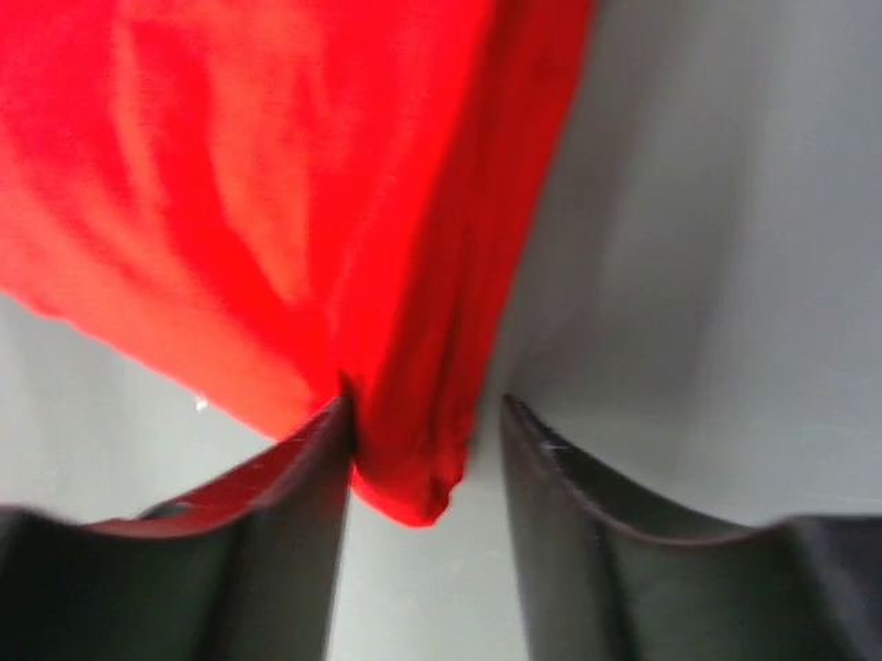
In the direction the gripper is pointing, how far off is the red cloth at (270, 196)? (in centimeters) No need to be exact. 4
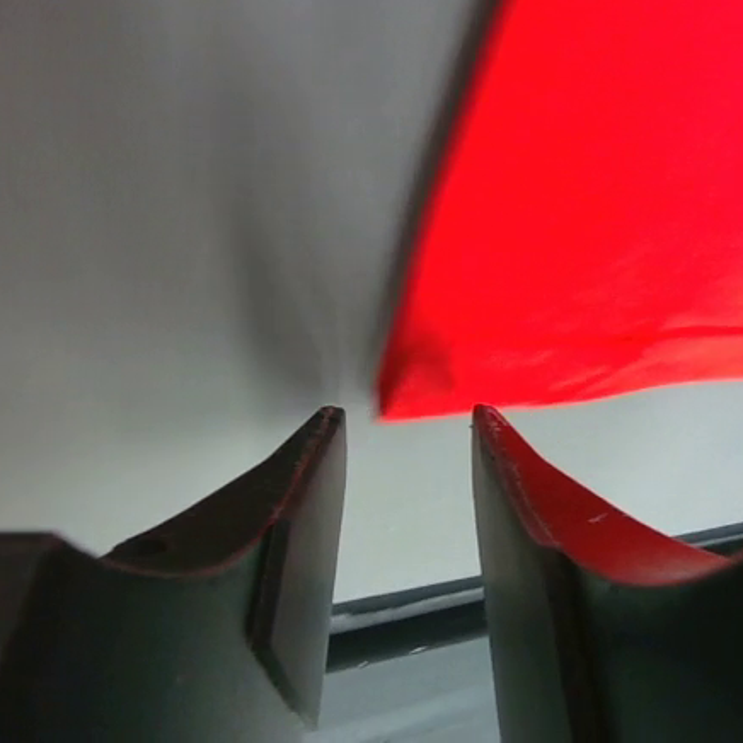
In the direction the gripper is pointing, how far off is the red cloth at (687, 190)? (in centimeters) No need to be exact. 4
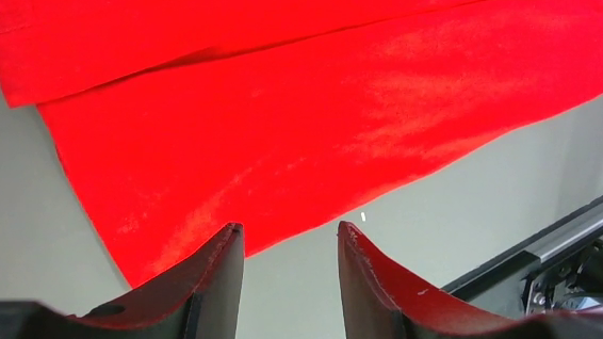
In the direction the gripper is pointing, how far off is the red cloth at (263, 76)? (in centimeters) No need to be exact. 10
